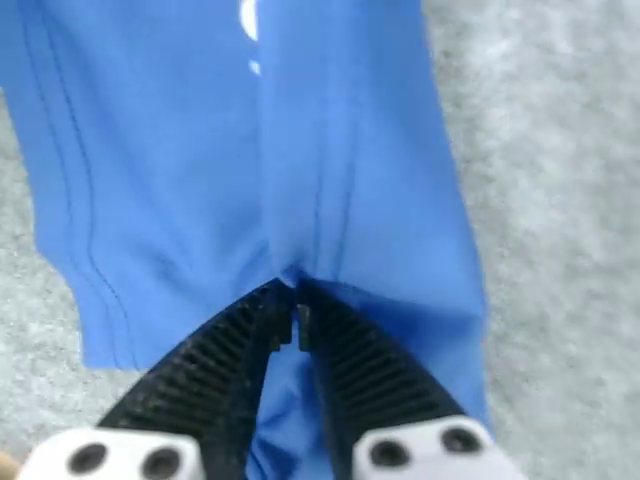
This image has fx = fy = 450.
Query: distance from camera to pixel (x=525, y=403) (centimetres)? Leave out the unit.
Result: 16.9
Query: Is it pixel (x=301, y=279) or pixel (x=242, y=306) that's farther from the camera?
Result: pixel (x=301, y=279)
Query: What is the Euclidean distance between pixel (x=130, y=117) and pixel (x=242, y=306) (centimetres)? Leave out the unit.
Result: 6.0
